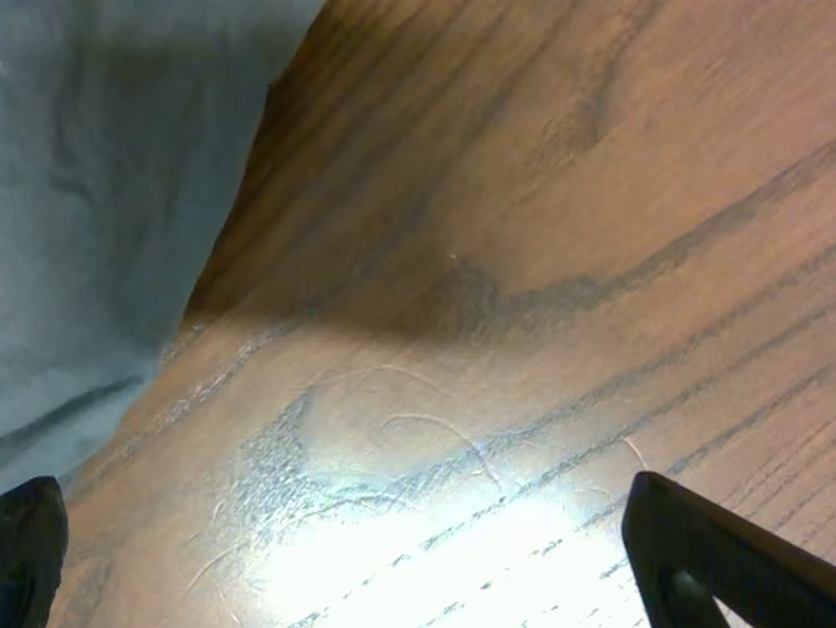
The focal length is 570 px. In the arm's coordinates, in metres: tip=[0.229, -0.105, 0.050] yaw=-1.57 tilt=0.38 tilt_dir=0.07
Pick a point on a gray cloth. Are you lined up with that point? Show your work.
Gray cloth: at (20, 132)
Going straight down, the gripper lands at: (346, 428)
Error right in the picture ~ -0.089 m
Error up in the picture ~ 0.080 m
Picture right, in the arm's axes = (cos(yaw), sin(yaw)) = (cos(-1.57), sin(-1.57)) = (0.001, -1.000)
Picture up, in the arm's axes = (-sin(yaw), cos(yaw)) = (1.000, 0.001)
Move = error right * picture right + error up * picture up = -0.089 * (0.001, -1.000) + 0.080 * (1.000, 0.001) = (0.080, 0.089) m
New position = tip + move = (0.229, -0.105) + (0.080, 0.089) = (0.309, -0.016) m
Distance to move = sqrt(0.080**2 + 0.089**2) = 0.120 m
Lined up (within 0.02 m)? 0.120 >= 0.02, so no
